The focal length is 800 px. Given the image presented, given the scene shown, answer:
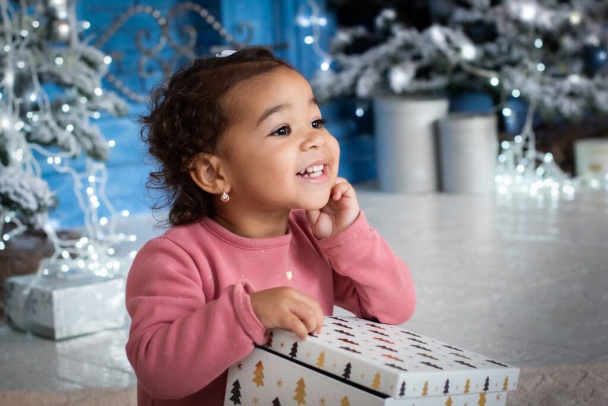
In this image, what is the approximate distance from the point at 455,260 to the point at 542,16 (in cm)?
151

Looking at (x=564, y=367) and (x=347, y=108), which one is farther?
(x=347, y=108)

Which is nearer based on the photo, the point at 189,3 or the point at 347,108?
the point at 189,3

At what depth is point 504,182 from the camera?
3568 millimetres

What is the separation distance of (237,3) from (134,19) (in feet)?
1.50

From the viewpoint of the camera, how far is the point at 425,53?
347cm

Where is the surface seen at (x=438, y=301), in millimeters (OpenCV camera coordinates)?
(326, 238, 1936)

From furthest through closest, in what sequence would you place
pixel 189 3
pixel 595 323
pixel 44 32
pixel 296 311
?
pixel 189 3, pixel 44 32, pixel 595 323, pixel 296 311

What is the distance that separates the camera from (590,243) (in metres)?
2.43

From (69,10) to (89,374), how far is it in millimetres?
1114

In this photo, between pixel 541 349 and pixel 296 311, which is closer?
pixel 296 311

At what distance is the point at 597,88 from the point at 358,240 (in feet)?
8.79

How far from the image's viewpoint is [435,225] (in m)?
2.83

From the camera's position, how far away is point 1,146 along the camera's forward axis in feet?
6.33

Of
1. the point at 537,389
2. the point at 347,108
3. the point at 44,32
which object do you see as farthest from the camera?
the point at 347,108

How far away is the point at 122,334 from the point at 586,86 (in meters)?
2.35

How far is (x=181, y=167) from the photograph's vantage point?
3.38 ft

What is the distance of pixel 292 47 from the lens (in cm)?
366

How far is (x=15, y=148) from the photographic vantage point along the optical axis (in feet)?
6.42

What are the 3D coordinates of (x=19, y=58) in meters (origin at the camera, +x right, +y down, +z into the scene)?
(-0.71, -0.36, 1.98)

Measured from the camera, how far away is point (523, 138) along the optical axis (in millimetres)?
3602

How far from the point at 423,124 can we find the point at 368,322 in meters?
2.57

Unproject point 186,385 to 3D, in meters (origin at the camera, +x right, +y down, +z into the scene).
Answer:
(-0.13, 0.20, 0.89)
